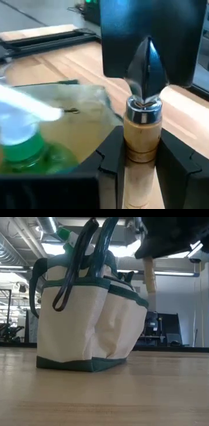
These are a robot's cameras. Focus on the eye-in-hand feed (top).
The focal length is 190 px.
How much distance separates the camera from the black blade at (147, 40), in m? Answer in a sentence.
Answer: In camera coordinates, the black blade at (147, 40) has a depth of 0.07 m.
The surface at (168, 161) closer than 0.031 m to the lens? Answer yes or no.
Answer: No
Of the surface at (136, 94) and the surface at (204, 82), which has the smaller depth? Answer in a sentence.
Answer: Of the surface at (136, 94) and the surface at (204, 82), the camera is closer to the surface at (136, 94).
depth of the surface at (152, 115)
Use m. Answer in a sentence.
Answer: The photo places the surface at (152, 115) at a depth of 0.08 m.
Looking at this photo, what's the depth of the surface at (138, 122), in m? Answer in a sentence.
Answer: The scene depth at the surface at (138, 122) is 0.08 m.
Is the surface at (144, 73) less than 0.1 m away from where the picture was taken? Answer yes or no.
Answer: Yes
